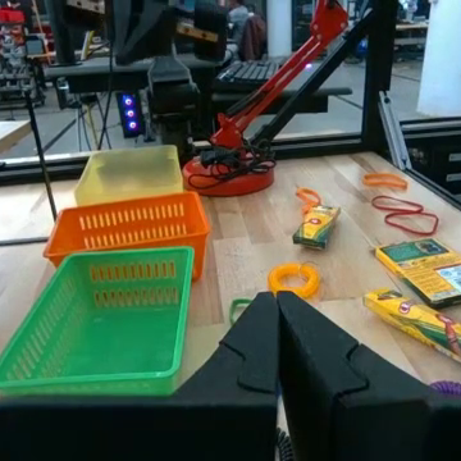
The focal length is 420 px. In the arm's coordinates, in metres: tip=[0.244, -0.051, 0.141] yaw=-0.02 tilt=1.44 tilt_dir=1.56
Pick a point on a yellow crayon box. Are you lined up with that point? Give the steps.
Yellow crayon box: at (453, 338)
Spot straight below the gripper: below the picture
Gap right in the picture ≈ 0.134 m
Gap up in the picture ≈ 0.140 m
Picture right, in the arm's axes = (cos(yaw), sin(yaw)) = (cos(-0.02), sin(-0.02)) = (1.000, -0.020)
Picture up, in the arm's axes = (-sin(yaw), cos(yaw)) = (0.020, 1.000)
Move = gap right × picture right + gap up × picture up = 0.134 × (1.000, -0.020) + 0.140 × (0.020, 1.000) = (0.137, 0.137) m
New position = tip + move = (0.244, -0.051) + (0.137, 0.137) = (0.381, 0.086) m
Length of the move = √(0.137² + 0.137²) = 0.194 m
Lined up (within 0.02 m)? 0.194 ≥ 0.02, so no
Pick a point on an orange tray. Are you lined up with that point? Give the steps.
Orange tray: at (163, 219)
Spot straight below the gripper: below the picture
Gap right in the picture ≈ -0.108 m
Gap up in the picture ≈ 0.345 m
Picture right, in the arm's axes = (cos(yaw), sin(yaw)) = (cos(-0.02), sin(-0.02)) = (1.000, -0.020)
Picture up, in the arm's axes = (-sin(yaw), cos(yaw)) = (0.020, 1.000)
Move = gap right × picture right + gap up × picture up = -0.108 × (1.000, -0.020) + 0.345 × (0.020, 1.000) = (-0.101, 0.347) m
New position = tip + move = (0.244, -0.051) + (-0.101, 0.347) = (0.143, 0.296) m
Length of the move = √((-0.101)² + 0.347²) = 0.361 m
Lined up (within 0.02 m)? 0.361 ≥ 0.02, so no
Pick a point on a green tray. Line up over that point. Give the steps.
Green tray: at (97, 341)
Spot straight below the gripper: below the picture
Gap right in the picture ≈ -0.140 m
Gap up in the picture ≈ 0.177 m
Picture right, in the arm's axes = (cos(yaw), sin(yaw)) = (cos(-0.02), sin(-0.02)) = (1.000, -0.020)
Picture up, in the arm's axes = (-sin(yaw), cos(yaw)) = (0.020, 1.000)
Move = gap right × picture right + gap up × picture up = -0.140 × (1.000, -0.020) + 0.177 × (0.020, 1.000) = (-0.136, 0.180) m
New position = tip + move = (0.244, -0.051) + (-0.136, 0.180) = (0.108, 0.129) m
Length of the move = √((-0.136)² + 0.180²) = 0.226 m
Already lined up (within 0.02 m)? 0.226 ≥ 0.02, so no
